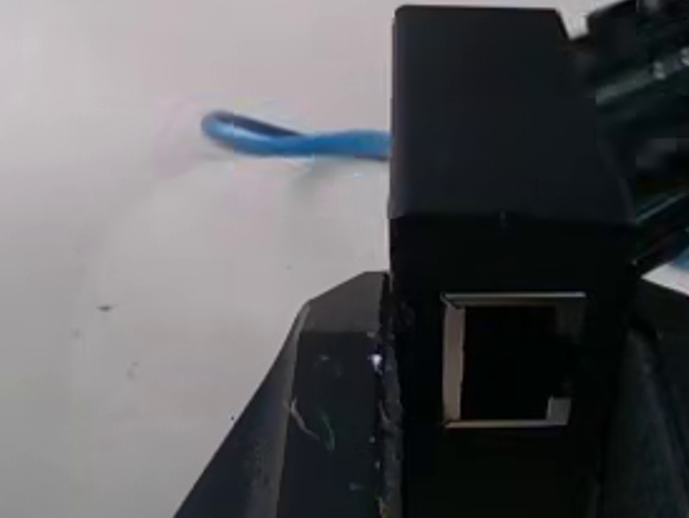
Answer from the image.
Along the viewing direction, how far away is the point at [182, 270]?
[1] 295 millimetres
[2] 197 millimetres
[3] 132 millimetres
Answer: 1
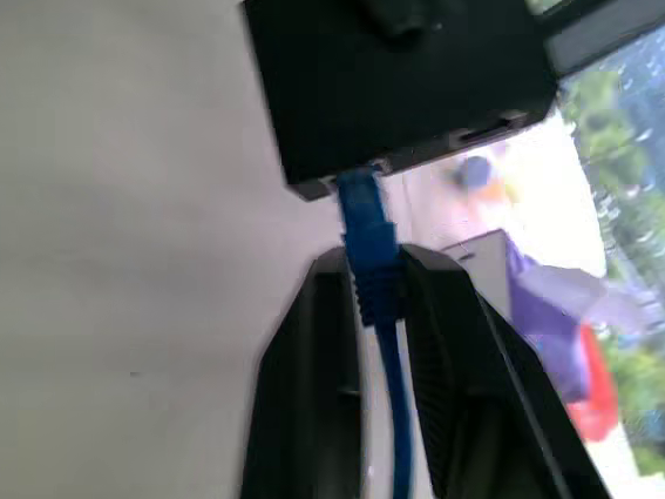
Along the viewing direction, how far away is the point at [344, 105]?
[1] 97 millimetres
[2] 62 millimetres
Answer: 1
